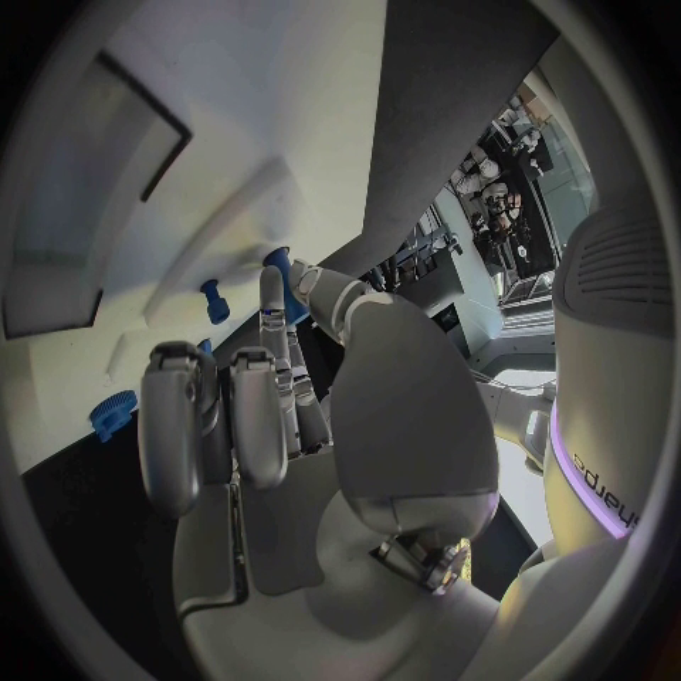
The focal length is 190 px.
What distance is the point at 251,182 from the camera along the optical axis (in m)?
0.068

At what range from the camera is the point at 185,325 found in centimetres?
12.3

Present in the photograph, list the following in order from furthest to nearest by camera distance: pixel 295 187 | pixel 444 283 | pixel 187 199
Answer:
pixel 444 283 → pixel 295 187 → pixel 187 199

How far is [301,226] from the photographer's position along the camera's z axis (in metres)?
0.126

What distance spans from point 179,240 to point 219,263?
0.032 m

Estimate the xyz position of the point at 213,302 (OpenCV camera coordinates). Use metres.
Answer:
(-0.073, -0.018, 0.100)

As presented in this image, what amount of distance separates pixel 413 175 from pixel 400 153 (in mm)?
60

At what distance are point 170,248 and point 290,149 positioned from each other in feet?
0.208

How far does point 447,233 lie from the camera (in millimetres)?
1238

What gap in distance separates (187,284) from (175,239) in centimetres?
3.4

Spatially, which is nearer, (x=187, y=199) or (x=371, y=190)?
(x=187, y=199)

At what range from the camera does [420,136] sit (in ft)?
0.348

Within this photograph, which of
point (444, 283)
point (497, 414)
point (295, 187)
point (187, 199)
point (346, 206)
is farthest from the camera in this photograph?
point (444, 283)

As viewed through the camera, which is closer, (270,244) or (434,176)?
(270,244)

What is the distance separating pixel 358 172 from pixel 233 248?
0.296ft

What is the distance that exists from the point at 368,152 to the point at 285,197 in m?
0.058

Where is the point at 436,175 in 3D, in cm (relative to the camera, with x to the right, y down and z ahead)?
(12.8, -16.7, 18.8)

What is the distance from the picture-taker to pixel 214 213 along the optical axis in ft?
0.219

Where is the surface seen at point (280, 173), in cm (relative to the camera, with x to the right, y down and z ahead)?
(-2.6, -6.2, 7.4)

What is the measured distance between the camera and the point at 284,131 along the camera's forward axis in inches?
2.21

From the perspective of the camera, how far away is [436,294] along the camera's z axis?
4.527ft

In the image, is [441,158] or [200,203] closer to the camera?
[200,203]

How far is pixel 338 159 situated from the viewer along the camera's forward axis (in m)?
0.089
